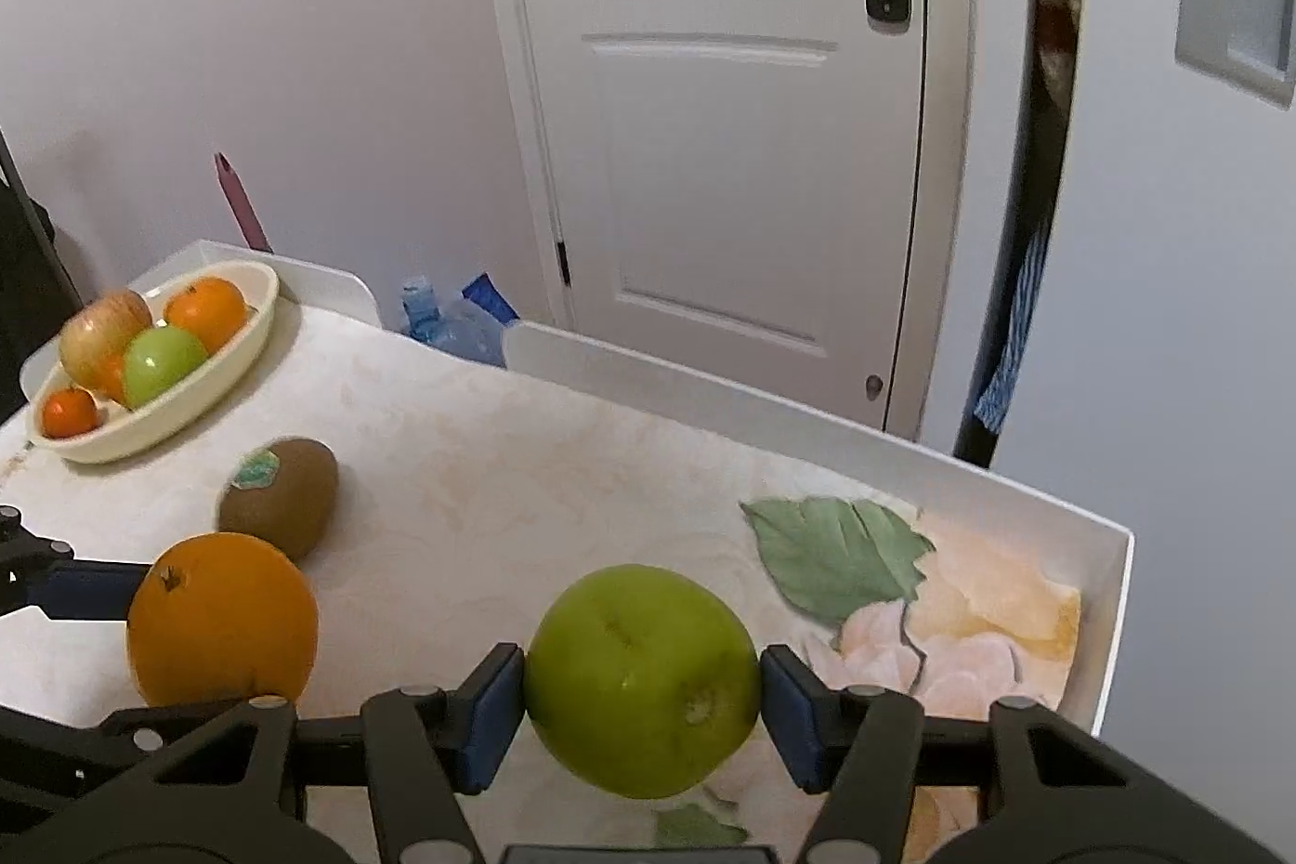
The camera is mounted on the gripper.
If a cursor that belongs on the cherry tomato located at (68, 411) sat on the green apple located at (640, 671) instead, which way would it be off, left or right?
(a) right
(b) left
(a)

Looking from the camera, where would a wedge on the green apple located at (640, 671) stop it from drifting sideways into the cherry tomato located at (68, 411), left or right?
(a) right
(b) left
(b)

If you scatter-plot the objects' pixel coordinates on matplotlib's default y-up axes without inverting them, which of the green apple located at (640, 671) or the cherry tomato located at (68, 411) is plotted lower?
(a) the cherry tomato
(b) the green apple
(a)

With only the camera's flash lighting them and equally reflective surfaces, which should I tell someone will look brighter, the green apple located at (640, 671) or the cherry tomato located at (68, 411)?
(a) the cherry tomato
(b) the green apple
(b)

